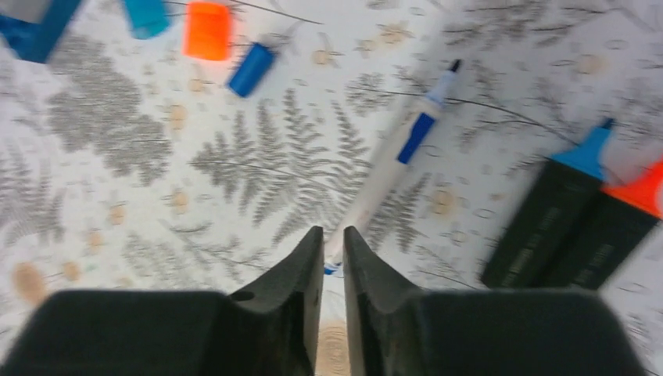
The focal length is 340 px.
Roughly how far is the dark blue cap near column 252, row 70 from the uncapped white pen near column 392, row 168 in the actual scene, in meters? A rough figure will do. A straight line from the dark blue cap near column 252, row 70 to the uncapped white pen near column 392, row 168 would be 0.10 meters long.
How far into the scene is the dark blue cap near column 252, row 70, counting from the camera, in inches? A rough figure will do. In this image, the depth of the dark blue cap near column 252, row 70 is roughly 8 inches.
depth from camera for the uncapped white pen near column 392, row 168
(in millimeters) The uncapped white pen near column 392, row 168 has a depth from the camera of 194 millimeters.
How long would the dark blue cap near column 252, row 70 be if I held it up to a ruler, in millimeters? Measured along its longest side, the dark blue cap near column 252, row 70 is about 32 millimeters.
